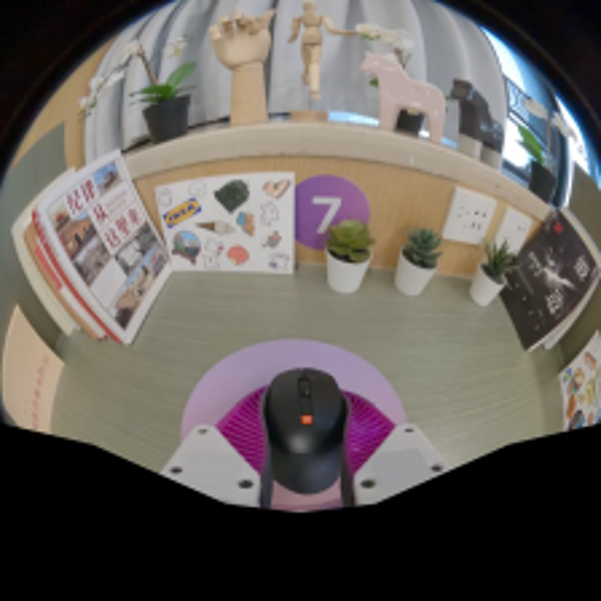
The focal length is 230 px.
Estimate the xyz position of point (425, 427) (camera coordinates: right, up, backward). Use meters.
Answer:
(0.133, -0.138, -0.197)

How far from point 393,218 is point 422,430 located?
274 mm

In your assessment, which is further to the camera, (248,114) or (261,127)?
(248,114)

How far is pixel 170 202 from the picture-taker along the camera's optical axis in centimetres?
28.9

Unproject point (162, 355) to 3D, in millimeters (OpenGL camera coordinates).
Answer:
(-177, -71, -256)

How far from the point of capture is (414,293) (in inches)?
12.70

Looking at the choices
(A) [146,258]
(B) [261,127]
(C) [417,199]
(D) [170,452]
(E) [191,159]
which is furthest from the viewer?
(A) [146,258]

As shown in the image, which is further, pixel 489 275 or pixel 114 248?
pixel 489 275

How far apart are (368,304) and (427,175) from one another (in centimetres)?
19.9

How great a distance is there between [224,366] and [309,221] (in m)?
0.219

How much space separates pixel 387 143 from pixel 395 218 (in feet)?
0.364

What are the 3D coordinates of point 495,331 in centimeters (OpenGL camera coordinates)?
(31.3, -5.1, -27.6)

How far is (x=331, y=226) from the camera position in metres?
0.286

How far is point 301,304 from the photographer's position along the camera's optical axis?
315 millimetres

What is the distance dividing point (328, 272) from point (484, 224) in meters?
0.270

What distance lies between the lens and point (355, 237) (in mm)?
278

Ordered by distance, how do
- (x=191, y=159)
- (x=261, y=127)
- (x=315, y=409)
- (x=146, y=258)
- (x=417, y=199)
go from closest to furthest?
1. (x=315, y=409)
2. (x=261, y=127)
3. (x=191, y=159)
4. (x=417, y=199)
5. (x=146, y=258)

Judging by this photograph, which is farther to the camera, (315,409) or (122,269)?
(122,269)

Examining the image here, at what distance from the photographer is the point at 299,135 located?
22.6cm

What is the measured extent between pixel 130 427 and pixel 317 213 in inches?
14.51

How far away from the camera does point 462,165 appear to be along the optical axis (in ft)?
0.710

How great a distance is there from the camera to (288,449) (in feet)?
0.337

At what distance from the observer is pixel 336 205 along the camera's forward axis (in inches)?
11.56
